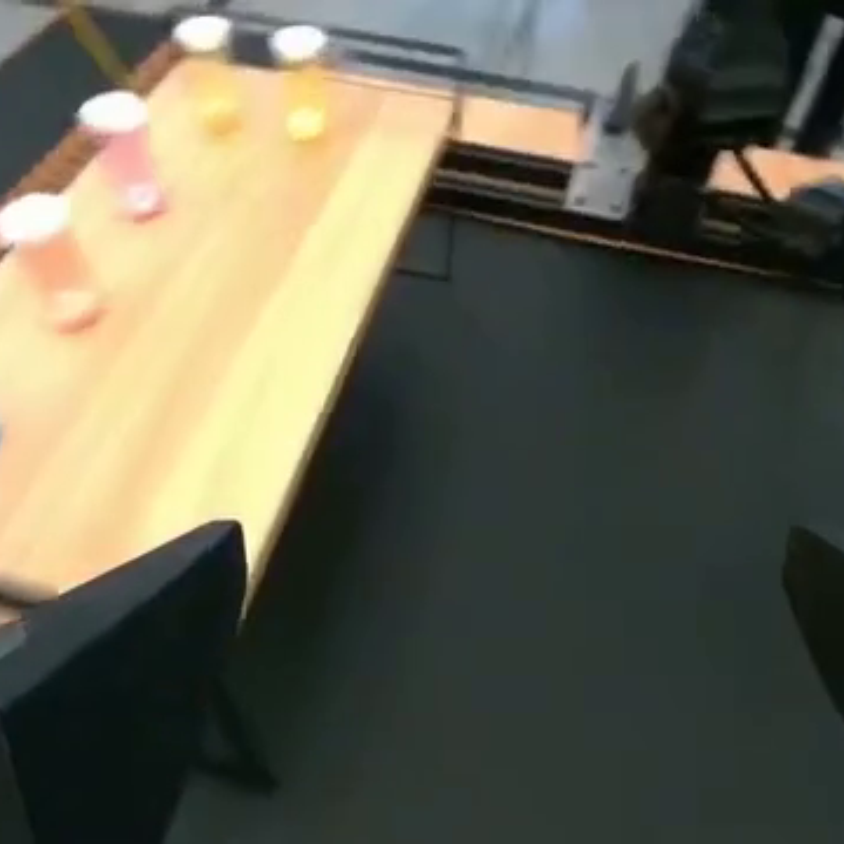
[request] In comparison with the pink bottle at (113,113), is the yellow bottle at (301,43) positioned left or right in the photo?
[reply] Right.
[request] Which way across the photo must the white cap at (29,219) be dragged so that it reaches the yellow bottle at (301,43)? Answer right or left.
[reply] Right.
[request] Moving the white cap at (29,219) toward the yellow bottle at (301,43): up or down, as seen in the picture?
[reply] Up.
[request] After a forward step of 20 inches, would the gripper's fingertips sit short of the pink bottle at (113,113)?
[reply] Nope.
